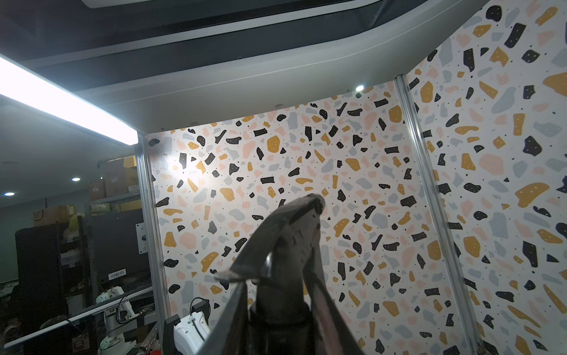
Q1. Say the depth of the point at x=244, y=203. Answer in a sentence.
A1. Seen from the camera, the point at x=244, y=203 lies at a depth of 29.6 inches.

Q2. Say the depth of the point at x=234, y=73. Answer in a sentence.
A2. Seen from the camera, the point at x=234, y=73 lies at a depth of 22.6 inches.

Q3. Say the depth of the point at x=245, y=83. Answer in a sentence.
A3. Seen from the camera, the point at x=245, y=83 lies at a depth of 24.4 inches.

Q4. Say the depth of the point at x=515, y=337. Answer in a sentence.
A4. Seen from the camera, the point at x=515, y=337 lies at a depth of 22.5 inches.

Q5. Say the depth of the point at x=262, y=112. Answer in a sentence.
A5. Seen from the camera, the point at x=262, y=112 lies at a depth of 31.7 inches.

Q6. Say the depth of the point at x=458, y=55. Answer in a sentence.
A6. Seen from the camera, the point at x=458, y=55 lies at a depth of 22.9 inches.

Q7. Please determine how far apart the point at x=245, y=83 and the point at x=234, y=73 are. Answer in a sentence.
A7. The Euclidean distance from the point at x=245, y=83 to the point at x=234, y=73 measures 2.0 inches.

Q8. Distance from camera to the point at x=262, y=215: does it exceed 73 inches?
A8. no

